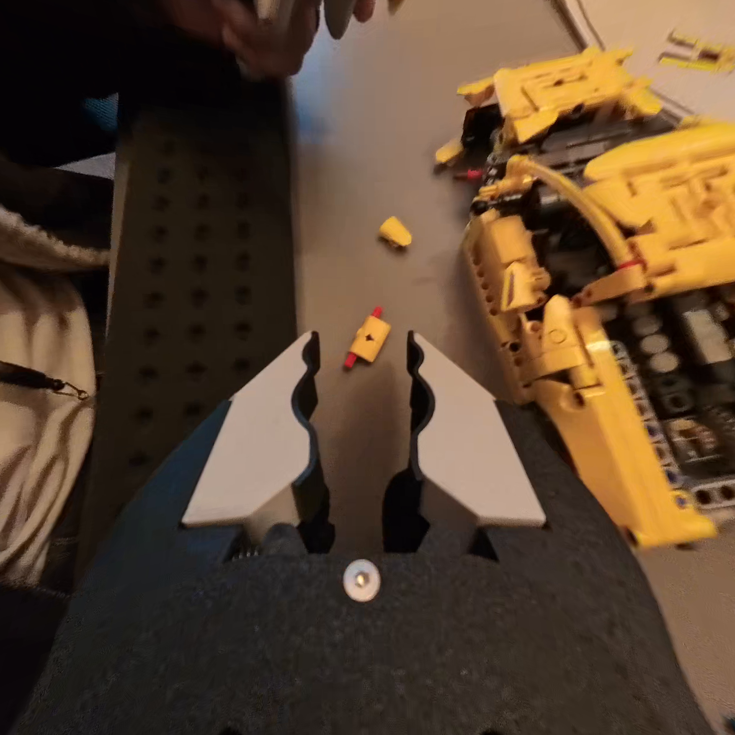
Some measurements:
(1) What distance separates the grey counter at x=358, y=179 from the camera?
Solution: about 21 centimeters
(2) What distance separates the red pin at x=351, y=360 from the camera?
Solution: about 17 centimeters
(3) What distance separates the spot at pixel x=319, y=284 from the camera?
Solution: about 19 centimeters
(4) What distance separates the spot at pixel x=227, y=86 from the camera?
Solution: about 21 centimeters
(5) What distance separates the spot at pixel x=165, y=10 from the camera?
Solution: about 19 centimeters
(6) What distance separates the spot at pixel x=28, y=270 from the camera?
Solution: about 21 centimeters
